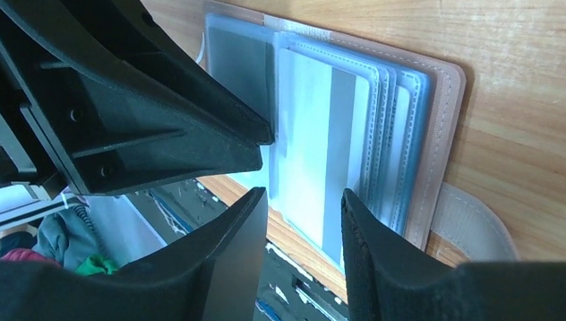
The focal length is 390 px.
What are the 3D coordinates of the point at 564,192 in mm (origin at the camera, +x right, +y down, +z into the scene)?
(79, 9, 101)

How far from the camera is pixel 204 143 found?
0.173 meters

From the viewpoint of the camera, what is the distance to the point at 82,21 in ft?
0.586

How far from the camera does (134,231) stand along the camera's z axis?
550 mm

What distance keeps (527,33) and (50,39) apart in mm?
155

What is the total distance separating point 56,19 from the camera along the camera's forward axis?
0.146m

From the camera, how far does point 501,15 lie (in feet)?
0.327

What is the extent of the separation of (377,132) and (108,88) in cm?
11.1

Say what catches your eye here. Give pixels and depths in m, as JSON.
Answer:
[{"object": "pale striped card", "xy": [324, 139], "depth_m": 0.164}]

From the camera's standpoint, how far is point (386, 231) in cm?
9.7

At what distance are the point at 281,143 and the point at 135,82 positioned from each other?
7.0 cm

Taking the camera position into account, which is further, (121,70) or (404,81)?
(121,70)

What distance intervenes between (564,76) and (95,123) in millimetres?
176

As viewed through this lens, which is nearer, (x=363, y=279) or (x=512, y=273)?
(x=512, y=273)

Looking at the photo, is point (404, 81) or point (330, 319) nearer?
point (404, 81)

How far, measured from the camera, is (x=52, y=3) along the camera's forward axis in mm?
147

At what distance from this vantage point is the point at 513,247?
0.118 metres

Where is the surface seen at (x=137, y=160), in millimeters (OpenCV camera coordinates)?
(-67, 0, 186)
